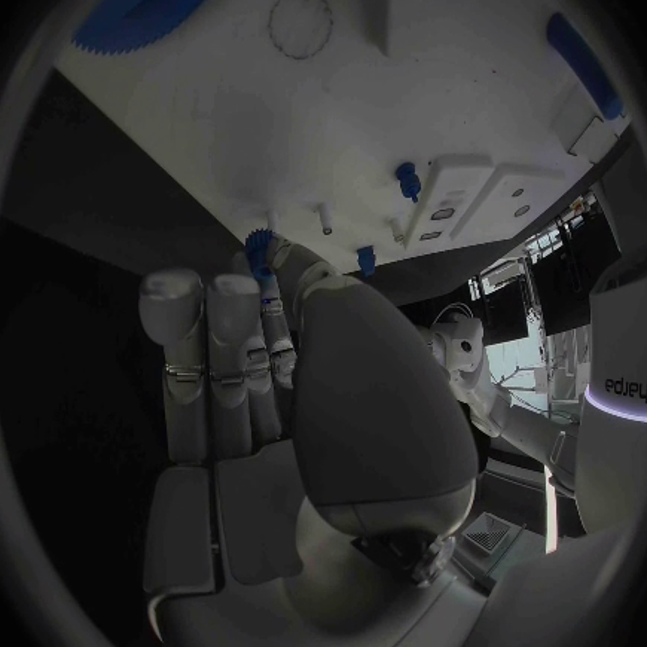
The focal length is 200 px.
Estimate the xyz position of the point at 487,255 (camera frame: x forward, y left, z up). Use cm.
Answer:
(31.2, -32.7, 10.7)

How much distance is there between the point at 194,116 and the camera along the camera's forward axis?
0.057m

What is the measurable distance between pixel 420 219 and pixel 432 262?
0.574 ft

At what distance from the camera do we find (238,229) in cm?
14.0

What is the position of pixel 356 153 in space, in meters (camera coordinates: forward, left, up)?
(0.100, -0.020, 0.079)

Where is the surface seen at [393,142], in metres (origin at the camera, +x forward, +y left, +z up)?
(0.094, -0.041, 0.084)

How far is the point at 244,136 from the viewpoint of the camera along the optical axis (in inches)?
2.96

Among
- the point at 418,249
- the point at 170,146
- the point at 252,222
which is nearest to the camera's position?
the point at 170,146

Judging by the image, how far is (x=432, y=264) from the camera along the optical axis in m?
0.315

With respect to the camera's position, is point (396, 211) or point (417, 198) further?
point (396, 211)

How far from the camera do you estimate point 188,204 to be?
0.104 metres

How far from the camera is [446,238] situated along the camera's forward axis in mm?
215

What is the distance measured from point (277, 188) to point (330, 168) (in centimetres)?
3.5

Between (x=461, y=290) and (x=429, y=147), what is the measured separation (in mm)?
1549

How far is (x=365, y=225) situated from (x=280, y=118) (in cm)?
11.7

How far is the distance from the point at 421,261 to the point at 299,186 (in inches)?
9.80

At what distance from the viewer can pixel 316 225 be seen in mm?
160

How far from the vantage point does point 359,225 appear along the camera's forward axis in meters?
0.173

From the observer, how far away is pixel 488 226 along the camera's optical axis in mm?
189

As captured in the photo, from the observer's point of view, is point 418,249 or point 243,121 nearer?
point 243,121

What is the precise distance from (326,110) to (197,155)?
0.067 m

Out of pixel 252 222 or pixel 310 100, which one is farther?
pixel 252 222

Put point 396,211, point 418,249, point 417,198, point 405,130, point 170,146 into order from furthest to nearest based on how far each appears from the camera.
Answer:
point 418,249, point 396,211, point 417,198, point 405,130, point 170,146
